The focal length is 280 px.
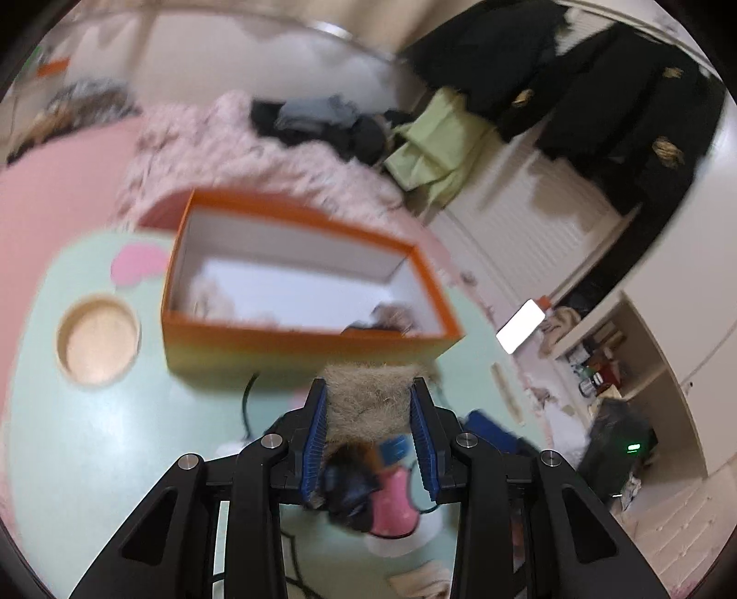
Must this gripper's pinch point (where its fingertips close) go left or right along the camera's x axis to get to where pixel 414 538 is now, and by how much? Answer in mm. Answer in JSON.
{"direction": "right", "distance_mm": 37}

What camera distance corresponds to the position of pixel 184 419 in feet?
0.490

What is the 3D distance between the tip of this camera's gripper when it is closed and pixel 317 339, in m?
0.058

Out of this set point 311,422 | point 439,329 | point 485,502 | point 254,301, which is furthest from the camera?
point 439,329

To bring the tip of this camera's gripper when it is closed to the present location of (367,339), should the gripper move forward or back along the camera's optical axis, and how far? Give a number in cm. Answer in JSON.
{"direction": "forward", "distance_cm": 6.5}

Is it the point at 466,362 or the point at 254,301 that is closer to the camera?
the point at 254,301

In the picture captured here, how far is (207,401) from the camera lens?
6.57 inches

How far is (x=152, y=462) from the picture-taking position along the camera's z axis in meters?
0.119

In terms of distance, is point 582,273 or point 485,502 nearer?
point 485,502

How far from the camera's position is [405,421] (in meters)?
0.119

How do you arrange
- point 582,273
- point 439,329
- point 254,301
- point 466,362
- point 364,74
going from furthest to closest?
point 364,74 > point 582,273 > point 466,362 > point 439,329 > point 254,301

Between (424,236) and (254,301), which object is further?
(424,236)

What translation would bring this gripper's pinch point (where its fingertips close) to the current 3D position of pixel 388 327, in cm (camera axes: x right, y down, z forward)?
(2.1, -2.1, 15.1)

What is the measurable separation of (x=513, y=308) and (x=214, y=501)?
969 mm

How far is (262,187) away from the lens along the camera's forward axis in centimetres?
52.2

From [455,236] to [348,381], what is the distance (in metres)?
1.059

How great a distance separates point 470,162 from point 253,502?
1.180 m

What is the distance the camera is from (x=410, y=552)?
160 millimetres

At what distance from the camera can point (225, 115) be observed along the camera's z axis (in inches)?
25.00

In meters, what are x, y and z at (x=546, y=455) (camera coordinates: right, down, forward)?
(0.054, 0.043, 0.065)

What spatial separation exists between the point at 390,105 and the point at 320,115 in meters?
0.531

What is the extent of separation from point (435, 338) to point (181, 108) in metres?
1.180

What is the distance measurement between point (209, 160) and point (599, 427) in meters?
0.773

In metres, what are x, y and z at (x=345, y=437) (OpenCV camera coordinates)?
(-0.010, 0.056, 0.120)

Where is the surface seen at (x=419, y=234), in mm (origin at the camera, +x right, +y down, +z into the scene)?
(198, -303, 1052)

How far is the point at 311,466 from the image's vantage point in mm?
77

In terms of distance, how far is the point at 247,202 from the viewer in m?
0.204
